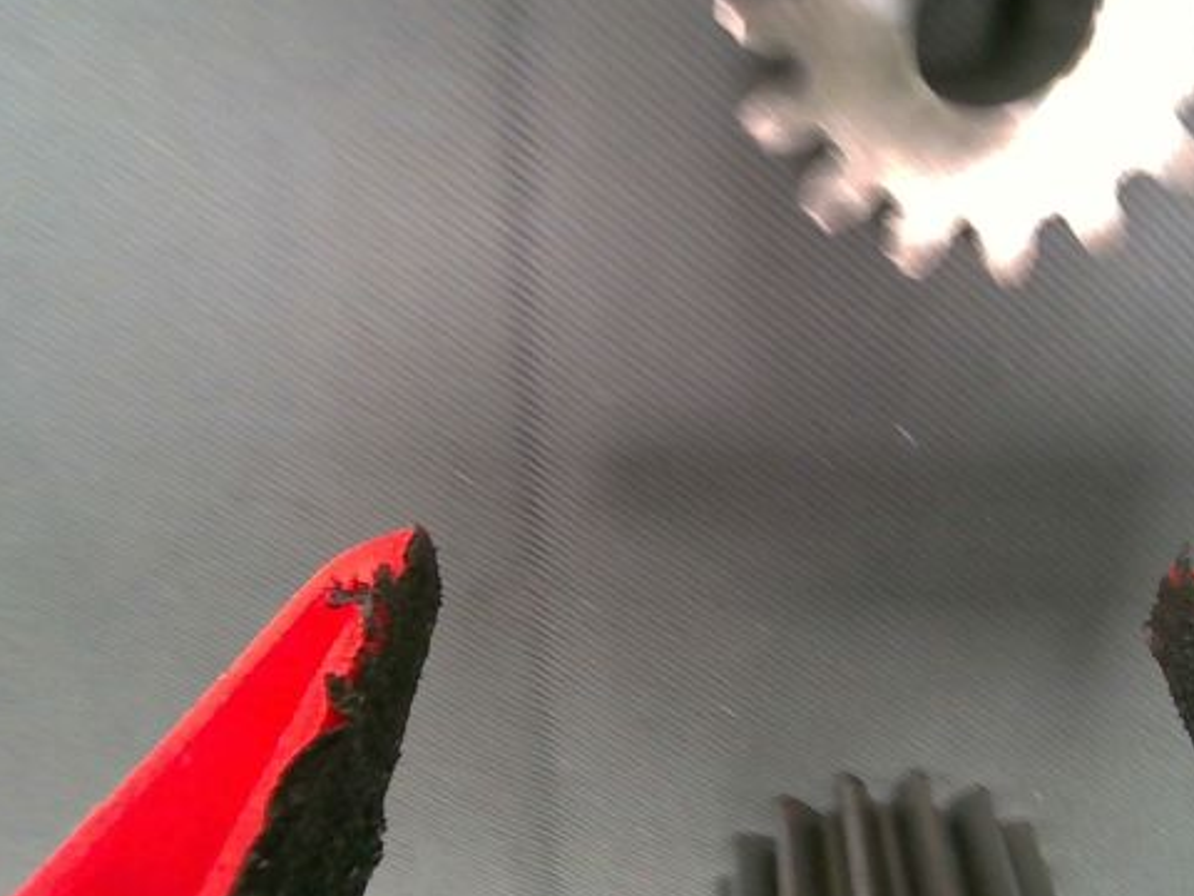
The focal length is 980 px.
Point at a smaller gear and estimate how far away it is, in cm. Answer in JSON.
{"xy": [891, 854], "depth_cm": 14.6}
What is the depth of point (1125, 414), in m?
0.125
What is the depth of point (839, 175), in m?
0.105
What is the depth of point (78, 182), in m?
0.109
